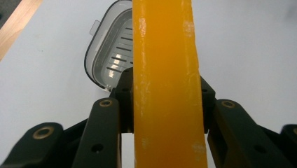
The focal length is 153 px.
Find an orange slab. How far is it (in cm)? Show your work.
Position in the image: (166, 87)
Endpoints: (133, 85), (201, 82)
Apparent size = sqrt((201 - 133)^2 + (85 - 82)^2) = 68 px
True size ≈ 3.3 cm
Distance from the camera = focal length * true size / apparent size = 153 * 3.3 / 68 = 7.4 cm
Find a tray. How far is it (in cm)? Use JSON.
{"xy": [112, 59], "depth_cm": 20.9}
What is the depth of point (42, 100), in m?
0.23
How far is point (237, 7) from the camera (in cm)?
25.6
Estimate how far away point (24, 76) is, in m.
0.24
